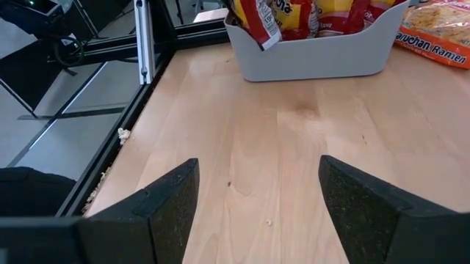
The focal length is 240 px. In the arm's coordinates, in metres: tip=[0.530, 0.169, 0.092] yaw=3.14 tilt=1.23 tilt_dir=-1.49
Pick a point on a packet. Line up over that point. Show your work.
Packet: at (341, 13)
Spot straight below the gripper: (278, 254)
Offset right in the image ~ 0.108 m
Offset up in the image ~ 0.215 m
Image right, in the arm's axes = (cos(yaw), sin(yaw)) = (cos(3.14), sin(3.14)) = (-1.000, 0.002)
Image up, in the arm's axes = (-sin(yaw), cos(yaw)) = (-0.002, -1.000)
Move = offset right * image right + offset up * image up = 0.108 * (-1.000, 0.002) + 0.215 * (-0.002, -1.000) = (-0.108, -0.215) m
Goal = tip + move = (0.530, 0.169) + (-0.108, -0.215) = (0.422, -0.046) m
Length of the move = sqrt((-0.108)**2 + (-0.215)**2) = 0.241 m
Lined up before the move (within 0.02 m)? 0.241 >= 0.02, so no
